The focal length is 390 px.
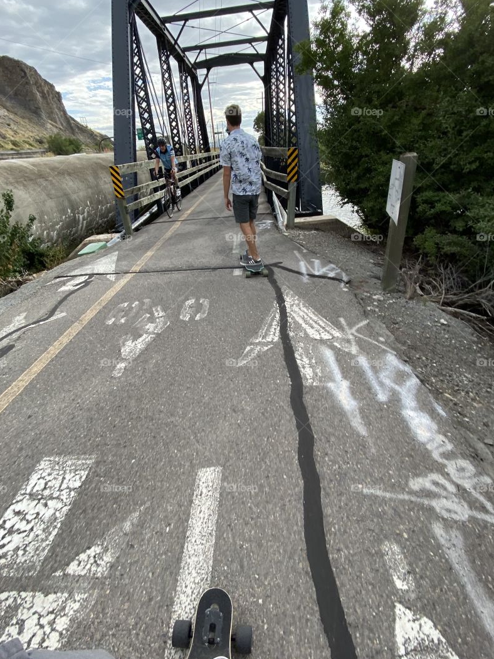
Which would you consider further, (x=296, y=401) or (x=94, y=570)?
(x=296, y=401)

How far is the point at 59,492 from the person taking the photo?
2273 millimetres

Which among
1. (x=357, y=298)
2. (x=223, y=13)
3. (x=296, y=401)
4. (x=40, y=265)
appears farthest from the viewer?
(x=223, y=13)

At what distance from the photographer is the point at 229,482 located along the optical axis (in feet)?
7.43

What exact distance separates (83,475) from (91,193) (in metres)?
11.2

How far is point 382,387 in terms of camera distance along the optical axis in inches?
118

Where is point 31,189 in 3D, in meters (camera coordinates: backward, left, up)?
(-8.85, 5.09, 3.31)

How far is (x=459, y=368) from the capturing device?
11.2ft

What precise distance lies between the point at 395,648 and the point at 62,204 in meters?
10.9

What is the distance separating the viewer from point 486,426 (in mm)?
2760

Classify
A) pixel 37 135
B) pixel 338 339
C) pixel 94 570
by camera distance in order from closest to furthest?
pixel 94 570 < pixel 338 339 < pixel 37 135

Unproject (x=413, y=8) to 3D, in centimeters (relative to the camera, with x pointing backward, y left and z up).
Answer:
(-589, -250, 483)

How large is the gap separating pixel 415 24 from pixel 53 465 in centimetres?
757

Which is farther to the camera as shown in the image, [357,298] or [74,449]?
[357,298]

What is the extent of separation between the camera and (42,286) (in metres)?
5.73

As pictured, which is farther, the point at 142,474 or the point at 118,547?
the point at 142,474

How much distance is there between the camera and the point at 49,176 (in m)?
9.83

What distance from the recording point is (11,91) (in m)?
55.5

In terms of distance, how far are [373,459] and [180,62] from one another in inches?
1018

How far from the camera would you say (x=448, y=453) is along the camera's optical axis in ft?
7.96

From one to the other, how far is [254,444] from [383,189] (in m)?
5.41

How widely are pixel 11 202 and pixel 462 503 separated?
8.49 meters

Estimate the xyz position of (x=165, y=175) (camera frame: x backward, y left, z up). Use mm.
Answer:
(-11676, 2499, 4706)
